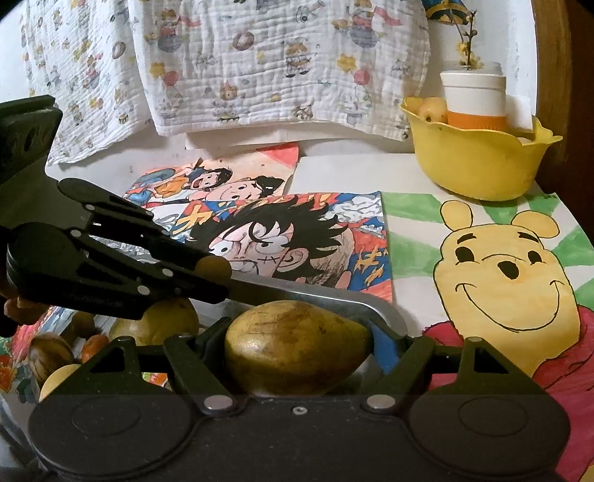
(1) Where in the image can you see a scalloped yellow plastic bowl?
Solution: (479,167)
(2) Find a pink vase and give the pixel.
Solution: I'd need a view that shows the pink vase, and this one doesn't.
(3) Need the farther of the metal tray at (375,308) and the point at (452,41) from the camera. Answer in a sentence.
Solution: Measured from the camera, the farther of the metal tray at (375,308) and the point at (452,41) is the point at (452,41).
